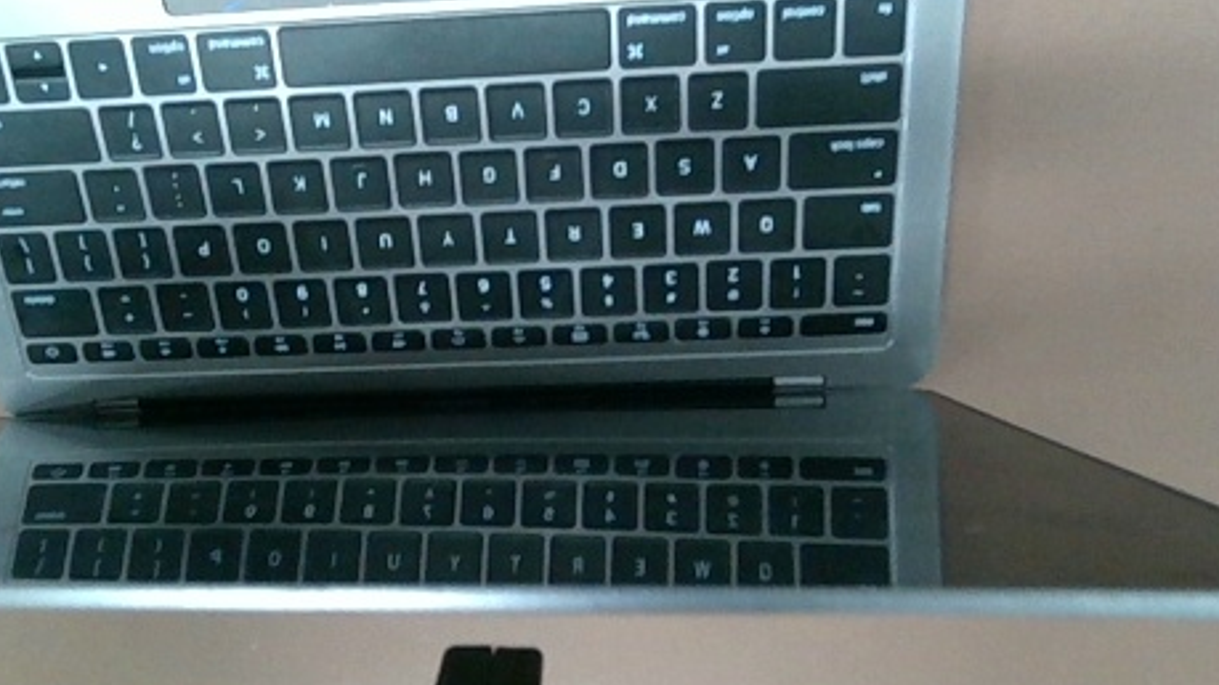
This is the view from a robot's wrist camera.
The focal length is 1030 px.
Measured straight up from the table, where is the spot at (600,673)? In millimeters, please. 0 mm
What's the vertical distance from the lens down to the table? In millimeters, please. 301 mm
